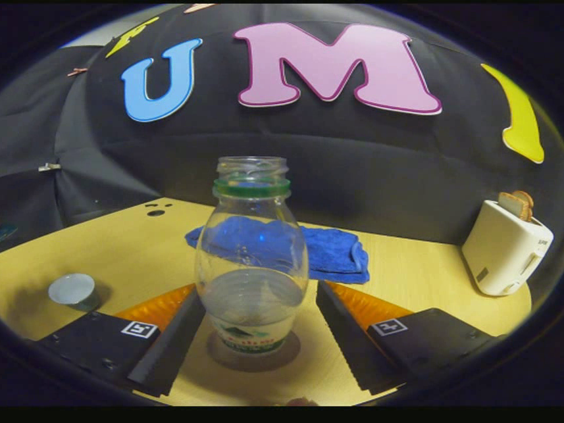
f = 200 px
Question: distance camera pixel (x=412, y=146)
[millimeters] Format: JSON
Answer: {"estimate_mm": 292}

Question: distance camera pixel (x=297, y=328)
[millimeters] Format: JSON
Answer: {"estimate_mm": 187}

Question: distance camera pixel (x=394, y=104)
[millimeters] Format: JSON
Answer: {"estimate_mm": 257}

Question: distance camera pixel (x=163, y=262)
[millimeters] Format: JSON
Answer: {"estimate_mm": 285}

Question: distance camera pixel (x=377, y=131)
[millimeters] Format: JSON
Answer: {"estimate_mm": 306}

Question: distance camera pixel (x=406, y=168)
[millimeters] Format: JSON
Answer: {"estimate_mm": 324}

